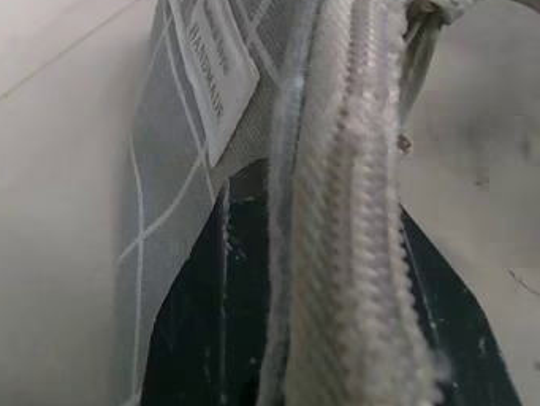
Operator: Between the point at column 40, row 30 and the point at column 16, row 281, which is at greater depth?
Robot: The point at column 40, row 30.
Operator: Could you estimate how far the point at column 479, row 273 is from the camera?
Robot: 17.6 centimeters.
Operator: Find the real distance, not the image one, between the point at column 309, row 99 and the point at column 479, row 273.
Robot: 12.6 centimeters.
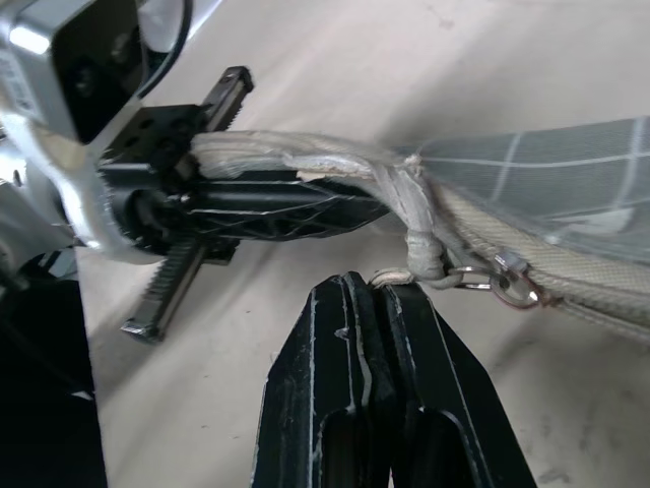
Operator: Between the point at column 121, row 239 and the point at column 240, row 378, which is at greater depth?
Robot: The point at column 240, row 378.
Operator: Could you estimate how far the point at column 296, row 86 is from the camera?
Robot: 30.3 centimeters.
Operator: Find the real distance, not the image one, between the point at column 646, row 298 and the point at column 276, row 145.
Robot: 9.7 centimeters.
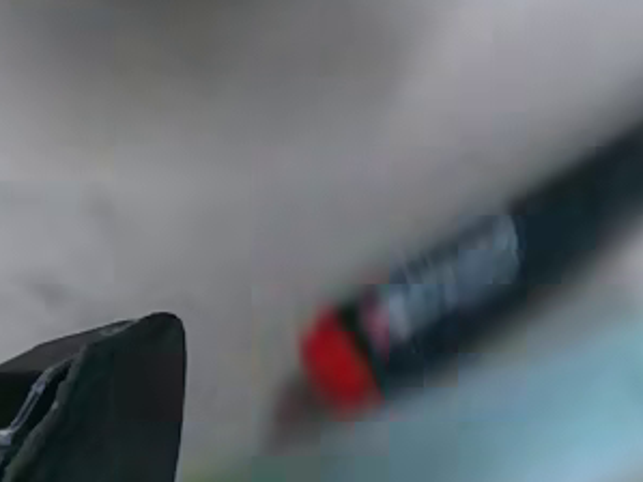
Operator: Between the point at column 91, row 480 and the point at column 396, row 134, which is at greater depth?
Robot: The point at column 396, row 134.
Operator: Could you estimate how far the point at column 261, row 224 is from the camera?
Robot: 14.6 centimeters.
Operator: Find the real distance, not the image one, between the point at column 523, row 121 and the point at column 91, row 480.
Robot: 10.8 centimeters.
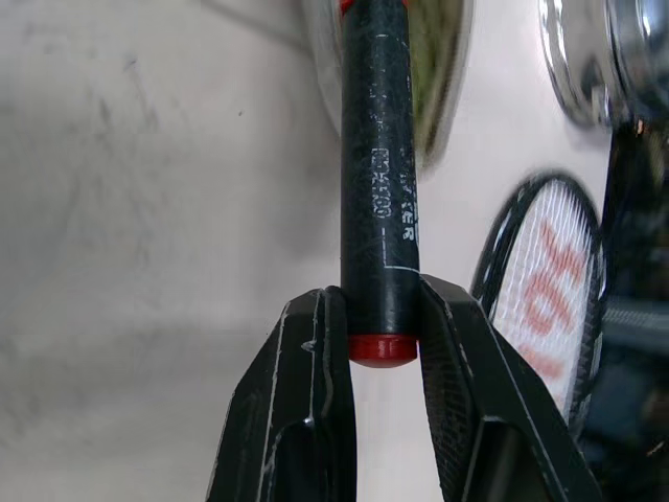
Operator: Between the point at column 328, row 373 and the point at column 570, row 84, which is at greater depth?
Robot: The point at column 570, row 84.
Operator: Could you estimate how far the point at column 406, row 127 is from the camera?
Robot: 10.3 centimeters.
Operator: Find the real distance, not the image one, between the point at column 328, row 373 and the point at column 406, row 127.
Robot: 6.6 centimeters.
